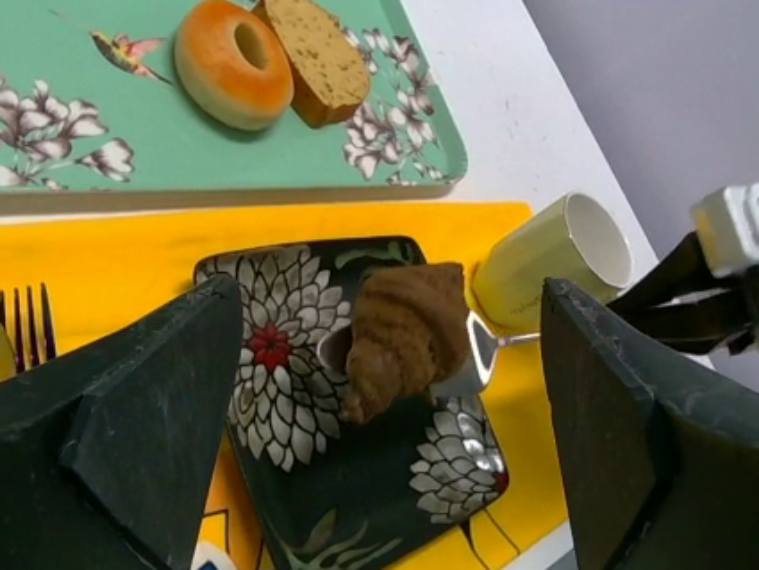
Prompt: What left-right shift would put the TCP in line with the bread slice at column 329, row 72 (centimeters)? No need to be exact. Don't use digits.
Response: Six centimetres to the left.

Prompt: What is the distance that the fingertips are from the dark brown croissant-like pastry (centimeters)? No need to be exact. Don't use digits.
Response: Twenty-two centimetres.

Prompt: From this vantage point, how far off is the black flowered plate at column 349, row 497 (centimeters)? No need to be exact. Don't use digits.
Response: Forty centimetres.

